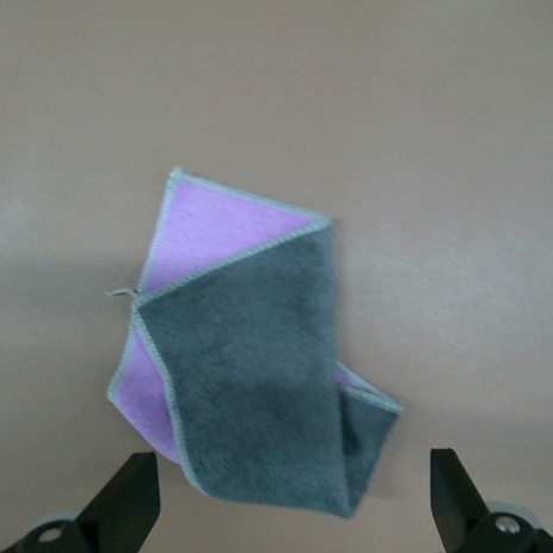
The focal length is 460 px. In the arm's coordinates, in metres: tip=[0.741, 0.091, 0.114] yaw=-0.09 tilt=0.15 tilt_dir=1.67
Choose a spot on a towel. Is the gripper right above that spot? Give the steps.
Towel: pixel (252, 358)
Spot straight below the gripper: (311, 396)
Error right in the image: about -0.035 m
Error up in the image: about 0.022 m
Image right, in the arm's axes = (cos(yaw), sin(yaw)) = (cos(-0.09), sin(-0.09)) = (0.996, -0.090)
Image up, in the arm's axes = (-sin(yaw), cos(yaw)) = (0.090, 0.996)
Move = error right * image right + error up * image up = -0.035 * (0.996, -0.090) + 0.022 * (0.090, 0.996) = (-0.033, 0.025) m
Target = tip + move = (0.741, 0.091) + (-0.033, 0.025) = (0.708, 0.116) m
Length of the move = sqrt((-0.033)^2 + 0.025^2) = 0.041 m
Lined up (within 0.02 m)? 0.041 >= 0.02, so no
